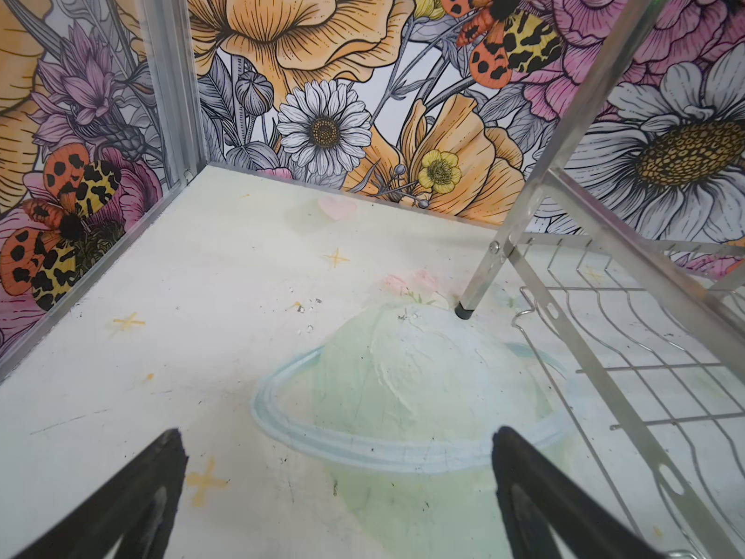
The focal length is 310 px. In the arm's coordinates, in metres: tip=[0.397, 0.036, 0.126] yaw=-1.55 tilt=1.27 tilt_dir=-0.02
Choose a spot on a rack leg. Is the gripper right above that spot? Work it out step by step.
Rack leg: at (479, 270)
Spot straight below the gripper: (309, 525)
Gap right in the picture ≈ 0.133 m
Gap up in the picture ≈ 0.165 m
Picture right, in the arm's axes = (cos(yaw), sin(yaw)) = (cos(-1.55), sin(-1.55)) = (0.021, -1.000)
Picture up, in the arm's axes = (-sin(yaw), cos(yaw)) = (1.000, 0.021)
Move = gap right × picture right + gap up × picture up = 0.133 × (0.021, -1.000) + 0.165 × (1.000, 0.021) = (0.168, -0.130) m
Goal = tip + move = (0.397, 0.036) + (0.168, -0.130) = (0.565, -0.094) m
Length of the move = √(0.168² + (-0.130)²) = 0.212 m
Lined up (within 0.02 m)? 0.212 ≥ 0.02, so no
